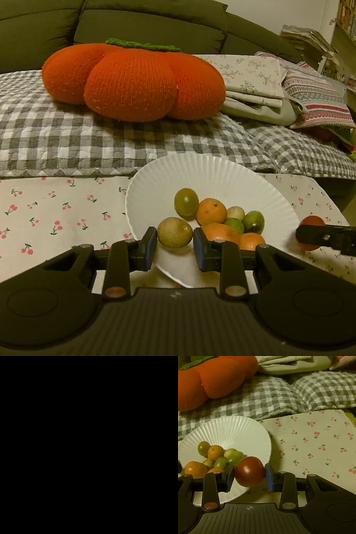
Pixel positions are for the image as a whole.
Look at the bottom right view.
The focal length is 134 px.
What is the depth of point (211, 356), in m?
0.36
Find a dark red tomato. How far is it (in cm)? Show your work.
Location: (249, 471)
Opposite edges: (244, 457), (254, 486)
Apparent span = √((254 - 244)² + (486 - 457)²) = 31 px
Real span ≈ 3.2 cm
Distance = focal length · real span / apparent span = 134 · 3.2 / 31 = 13.8 cm
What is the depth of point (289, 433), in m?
0.28
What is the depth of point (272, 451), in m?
0.26
